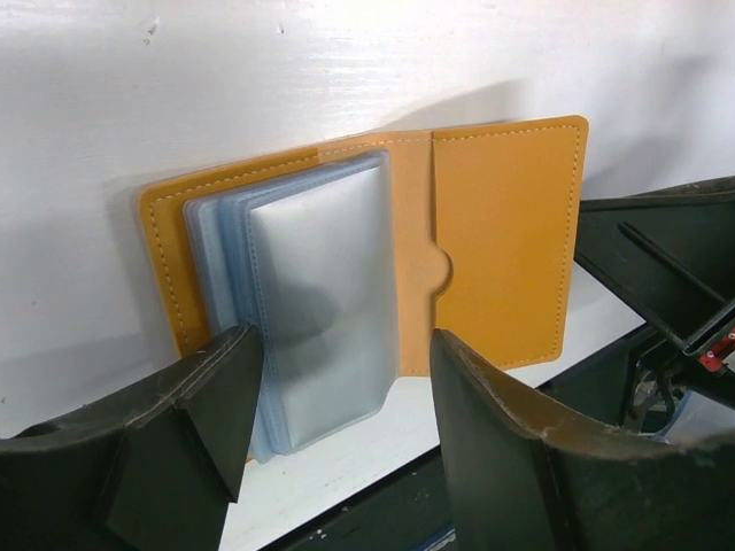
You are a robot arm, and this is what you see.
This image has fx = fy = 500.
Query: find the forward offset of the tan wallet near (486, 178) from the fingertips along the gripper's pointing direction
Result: 5.8 cm
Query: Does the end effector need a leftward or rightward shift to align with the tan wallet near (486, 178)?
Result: Right
